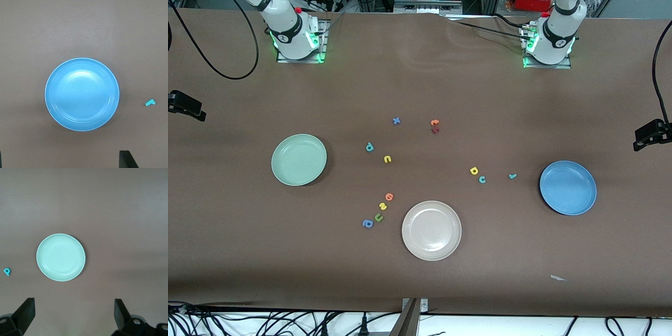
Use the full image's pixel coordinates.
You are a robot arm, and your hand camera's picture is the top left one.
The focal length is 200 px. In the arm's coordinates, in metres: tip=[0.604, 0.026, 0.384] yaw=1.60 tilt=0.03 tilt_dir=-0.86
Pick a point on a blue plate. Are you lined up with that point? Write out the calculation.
Blue plate: pixel (82, 94)
Going straight down, the gripper lands at: (73, 87)
Offset right in the image ~ 0.025 m
Offset up in the image ~ -0.020 m
Image right, in the arm's axes = (cos(yaw), sin(yaw)) = (cos(1.60), sin(1.60)) = (-0.029, 1.000)
Image up, in the arm's axes = (-sin(yaw), cos(yaw)) = (-1.000, -0.029)
Move = offset right * image right + offset up * image up = 0.025 * (-0.029, 1.000) + (-0.020) * (-1.000, -0.029) = (0.019, 0.026) m
Target = tip + move = (0.604, 0.026) + (0.019, 0.026) = (0.623, 0.052) m
Length of the move = sqrt(0.019**2 + 0.026**2) = 0.032 m
Lined up (within 0.02 m)? 0.032 >= 0.02, so no
